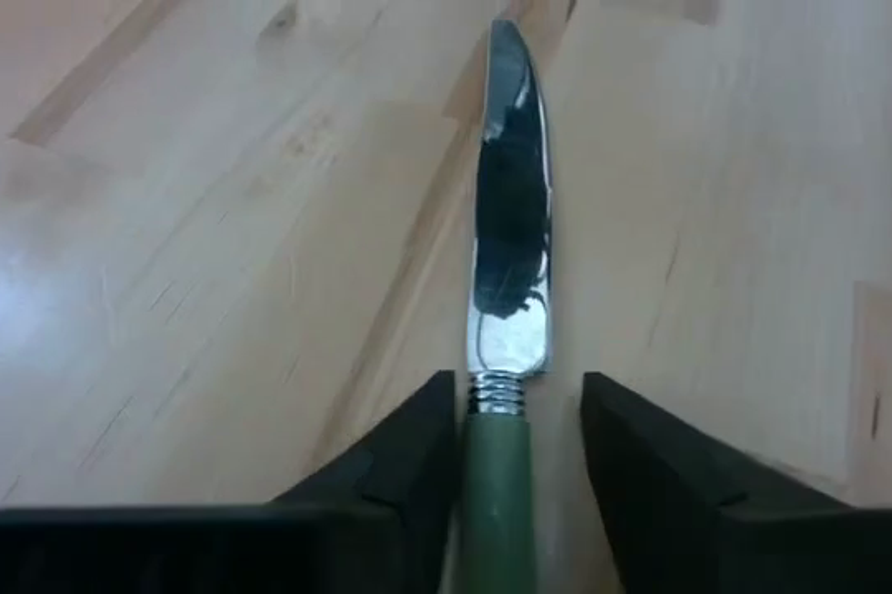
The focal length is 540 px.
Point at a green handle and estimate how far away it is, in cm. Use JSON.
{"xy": [509, 530], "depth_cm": 8.2}
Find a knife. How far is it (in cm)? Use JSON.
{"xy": [509, 315], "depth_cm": 9.4}
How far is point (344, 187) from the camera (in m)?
0.114
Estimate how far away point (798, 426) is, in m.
0.092
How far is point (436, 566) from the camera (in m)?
0.080
